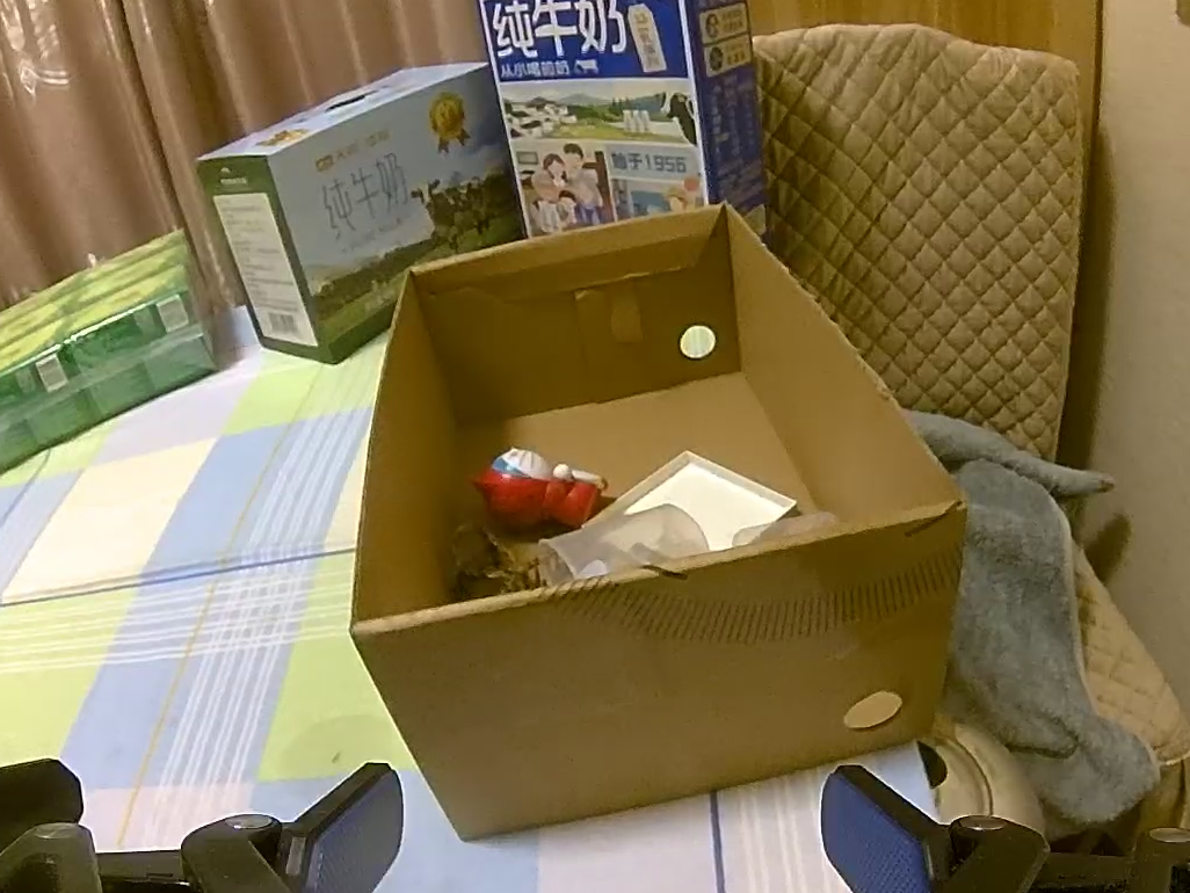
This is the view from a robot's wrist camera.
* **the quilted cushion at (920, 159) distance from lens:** 74.7cm.
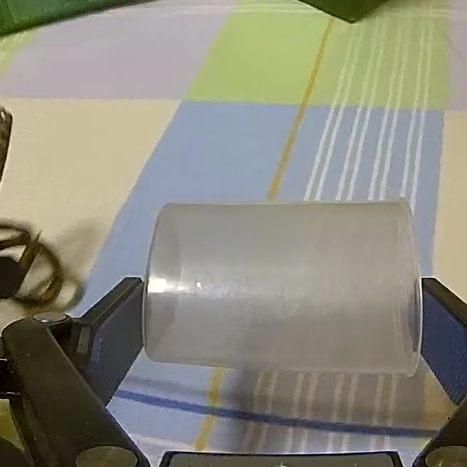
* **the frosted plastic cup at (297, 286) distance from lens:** 13.3cm.
